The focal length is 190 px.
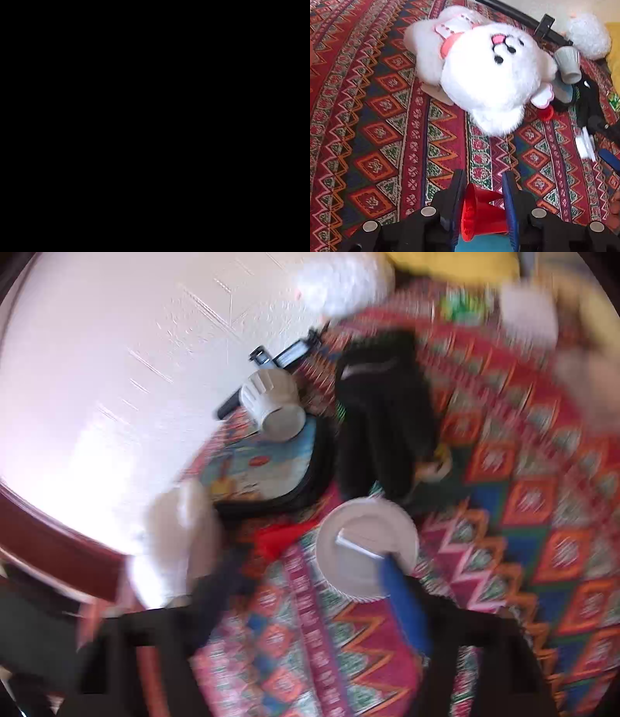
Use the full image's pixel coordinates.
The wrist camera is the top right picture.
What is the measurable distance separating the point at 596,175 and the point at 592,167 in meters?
0.020

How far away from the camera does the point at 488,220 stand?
0.358ft

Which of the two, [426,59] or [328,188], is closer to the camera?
[328,188]

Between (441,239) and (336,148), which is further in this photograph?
(336,148)

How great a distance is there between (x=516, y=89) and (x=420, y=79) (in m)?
0.144

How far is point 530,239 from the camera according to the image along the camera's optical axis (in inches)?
2.63

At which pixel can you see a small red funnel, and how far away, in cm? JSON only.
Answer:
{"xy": [481, 213], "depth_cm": 11.0}

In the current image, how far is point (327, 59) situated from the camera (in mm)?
250

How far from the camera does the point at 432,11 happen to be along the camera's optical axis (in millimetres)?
403

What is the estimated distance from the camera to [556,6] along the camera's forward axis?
494 millimetres

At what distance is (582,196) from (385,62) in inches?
15.80

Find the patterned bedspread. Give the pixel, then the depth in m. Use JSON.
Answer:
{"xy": [356, 133], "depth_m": 0.216}

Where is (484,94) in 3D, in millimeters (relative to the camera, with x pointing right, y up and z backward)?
(24, 40, -240)

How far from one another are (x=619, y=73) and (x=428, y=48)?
2.233 ft

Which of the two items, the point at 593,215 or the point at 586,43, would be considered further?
the point at 586,43

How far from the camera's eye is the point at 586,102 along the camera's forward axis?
1.196 ft

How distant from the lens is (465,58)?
236 mm

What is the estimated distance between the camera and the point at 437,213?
8.0cm

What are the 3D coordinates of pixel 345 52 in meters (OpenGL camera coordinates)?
(-0.208, 0.123, -0.269)
